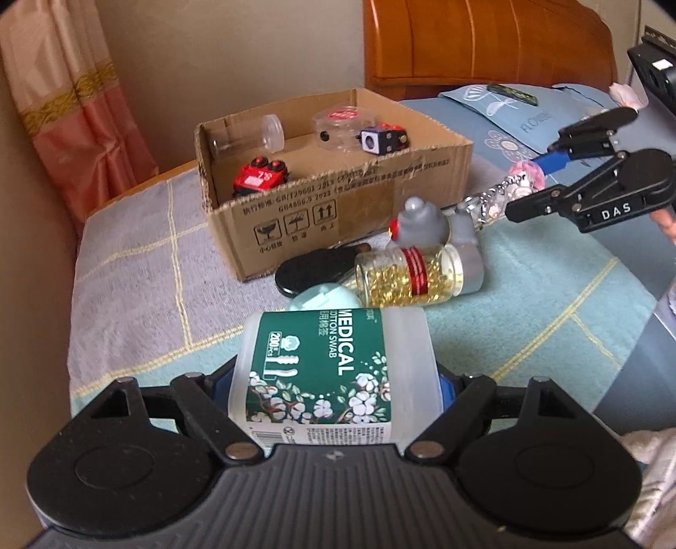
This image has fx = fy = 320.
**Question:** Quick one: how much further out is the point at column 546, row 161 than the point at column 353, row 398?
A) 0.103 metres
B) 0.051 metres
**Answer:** A

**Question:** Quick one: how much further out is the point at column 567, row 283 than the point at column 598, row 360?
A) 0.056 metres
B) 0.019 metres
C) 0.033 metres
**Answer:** A

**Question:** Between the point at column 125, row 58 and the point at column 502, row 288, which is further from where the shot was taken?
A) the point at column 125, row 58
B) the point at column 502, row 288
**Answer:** A

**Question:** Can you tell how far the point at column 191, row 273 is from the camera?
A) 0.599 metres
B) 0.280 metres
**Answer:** B

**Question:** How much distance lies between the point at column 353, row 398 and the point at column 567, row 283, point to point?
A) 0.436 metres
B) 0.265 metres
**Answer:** B

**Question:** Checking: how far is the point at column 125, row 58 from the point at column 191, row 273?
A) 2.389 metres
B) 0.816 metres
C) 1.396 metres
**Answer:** B

